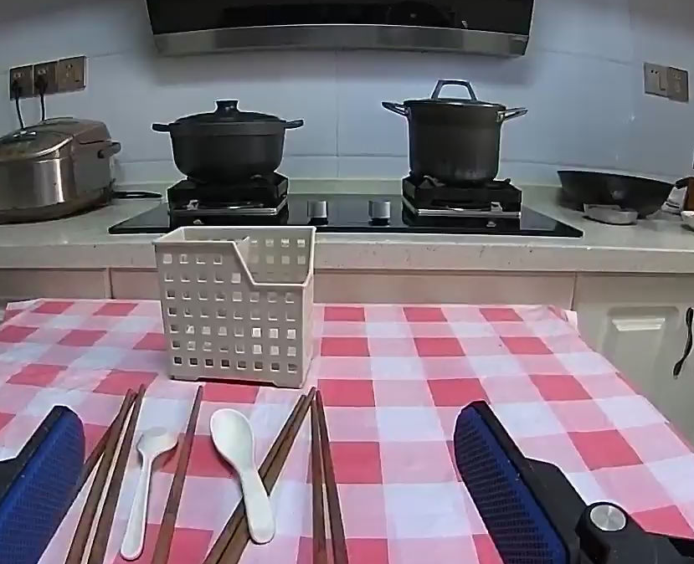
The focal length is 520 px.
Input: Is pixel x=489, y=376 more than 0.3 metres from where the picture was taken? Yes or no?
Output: Yes.
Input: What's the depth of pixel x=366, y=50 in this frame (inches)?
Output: Pixel x=366, y=50 sits about 47.4 inches away.
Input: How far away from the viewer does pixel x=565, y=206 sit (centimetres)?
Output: About 117.5 centimetres.
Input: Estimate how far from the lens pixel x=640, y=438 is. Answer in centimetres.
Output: About 40.1 centimetres.
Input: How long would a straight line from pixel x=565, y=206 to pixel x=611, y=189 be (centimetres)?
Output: Estimated: 13.4 centimetres.
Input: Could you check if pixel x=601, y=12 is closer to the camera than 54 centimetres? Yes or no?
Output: No.
